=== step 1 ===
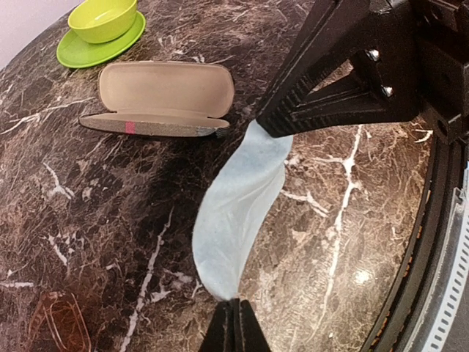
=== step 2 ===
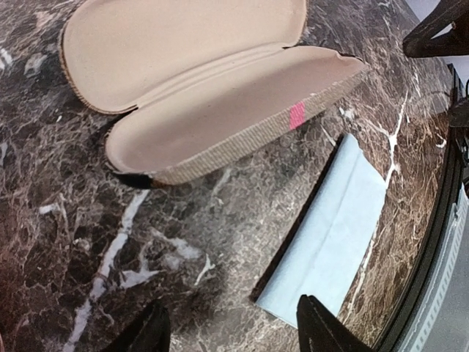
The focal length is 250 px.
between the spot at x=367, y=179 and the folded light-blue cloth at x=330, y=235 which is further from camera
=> The spot at x=367, y=179.
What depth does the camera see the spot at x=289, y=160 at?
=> Around 155 millimetres.
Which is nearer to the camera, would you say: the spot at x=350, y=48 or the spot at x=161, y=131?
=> The spot at x=161, y=131.
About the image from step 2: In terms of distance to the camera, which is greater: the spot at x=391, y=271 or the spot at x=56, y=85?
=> The spot at x=391, y=271.
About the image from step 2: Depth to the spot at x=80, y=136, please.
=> Around 111 millimetres.
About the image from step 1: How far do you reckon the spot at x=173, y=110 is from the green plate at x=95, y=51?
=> Around 188 millimetres.
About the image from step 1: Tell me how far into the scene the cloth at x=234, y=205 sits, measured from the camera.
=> Around 114 millimetres.
